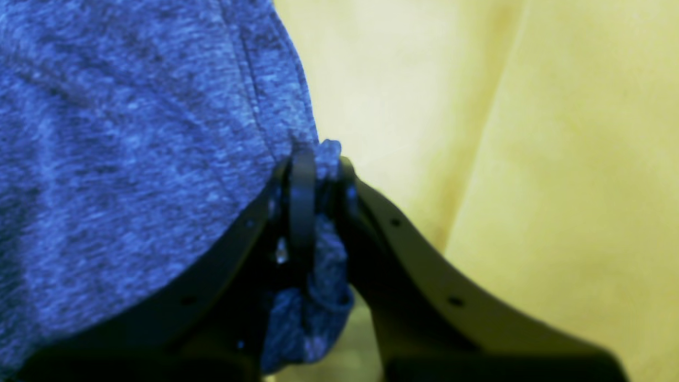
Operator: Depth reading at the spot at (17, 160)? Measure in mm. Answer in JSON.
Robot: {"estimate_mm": 114}
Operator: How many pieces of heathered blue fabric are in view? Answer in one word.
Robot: One
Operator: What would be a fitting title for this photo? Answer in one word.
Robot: Fabric
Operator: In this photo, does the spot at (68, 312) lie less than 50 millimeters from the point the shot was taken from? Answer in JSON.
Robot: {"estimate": false}
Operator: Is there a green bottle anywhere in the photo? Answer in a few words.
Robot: No, there isn't.
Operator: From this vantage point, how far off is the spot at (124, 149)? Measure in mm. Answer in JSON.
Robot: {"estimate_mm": 115}
